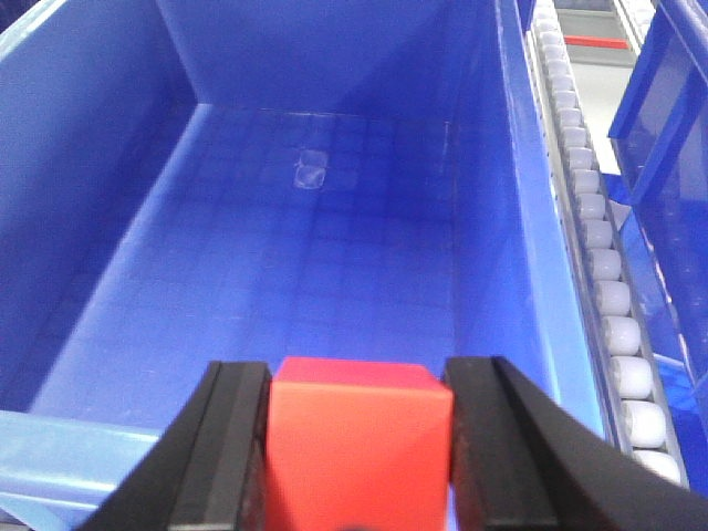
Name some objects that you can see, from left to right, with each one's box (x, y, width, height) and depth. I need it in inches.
- blue plastic bin: [0, 0, 603, 529], 21.0 in
- roller track: [528, 0, 160, 487], 15.2 in
- blue plastic bin: [611, 0, 97, 492], 19.3 in

